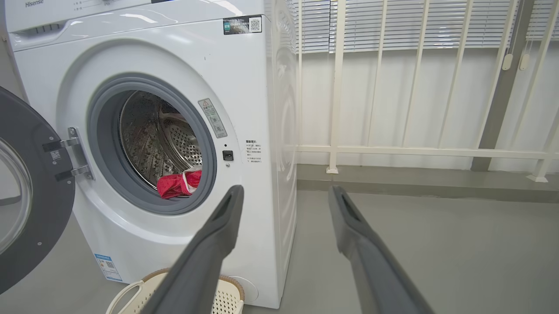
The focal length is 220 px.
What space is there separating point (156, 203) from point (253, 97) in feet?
1.310

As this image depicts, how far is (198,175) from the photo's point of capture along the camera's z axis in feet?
1.944

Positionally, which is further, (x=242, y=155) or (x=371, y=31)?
(x=371, y=31)

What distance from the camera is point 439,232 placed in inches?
35.99

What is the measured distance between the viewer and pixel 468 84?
1168 millimetres

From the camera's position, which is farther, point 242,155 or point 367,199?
point 367,199

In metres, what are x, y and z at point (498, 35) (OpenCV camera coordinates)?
(1.071, -0.675, 0.965)

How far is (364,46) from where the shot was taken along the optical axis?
117.3cm

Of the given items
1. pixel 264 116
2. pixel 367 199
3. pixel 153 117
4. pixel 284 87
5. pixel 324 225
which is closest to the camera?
pixel 264 116

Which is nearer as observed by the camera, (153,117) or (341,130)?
(153,117)

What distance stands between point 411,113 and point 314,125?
0.561 m

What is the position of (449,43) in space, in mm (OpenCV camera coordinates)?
(870, -664, 1046)

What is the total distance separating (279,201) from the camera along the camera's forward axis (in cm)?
53.2

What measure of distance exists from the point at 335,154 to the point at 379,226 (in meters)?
0.547

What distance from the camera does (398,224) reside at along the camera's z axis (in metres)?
0.991

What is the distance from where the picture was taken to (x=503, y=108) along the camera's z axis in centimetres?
115.9

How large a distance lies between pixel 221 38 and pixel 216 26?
0.019 m

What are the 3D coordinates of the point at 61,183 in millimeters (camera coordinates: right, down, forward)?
(-525, 23, 499)

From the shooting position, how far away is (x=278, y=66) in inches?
17.38

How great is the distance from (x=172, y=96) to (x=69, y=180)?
36.1 centimetres

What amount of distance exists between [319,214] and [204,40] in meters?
0.909

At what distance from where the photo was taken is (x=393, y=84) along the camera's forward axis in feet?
4.082

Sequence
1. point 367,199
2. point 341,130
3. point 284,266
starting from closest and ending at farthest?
point 284,266
point 367,199
point 341,130
